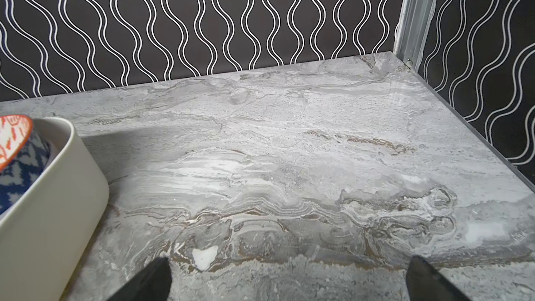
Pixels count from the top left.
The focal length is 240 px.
Where does the blue-patterned bowl @ x=5, y=192 sit laterally compared with the fingertips? A rough figure will do. Don't use digits. Answer: Left: nineteen centimetres
Is the blue-patterned bowl @ x=5, y=192 still farther away than 2.8 centimetres along the line the tool tip is pointing? Reply YES or NO. Answer: YES
